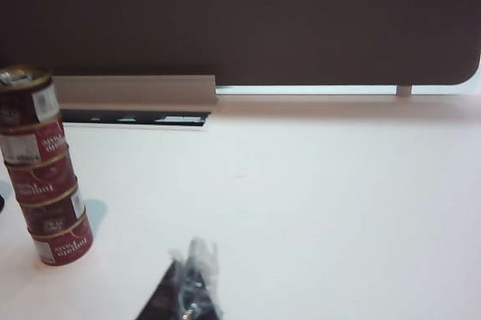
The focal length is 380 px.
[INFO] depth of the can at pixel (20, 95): 12 in
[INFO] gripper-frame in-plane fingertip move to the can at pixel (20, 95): left by 6 in and down by 2 in
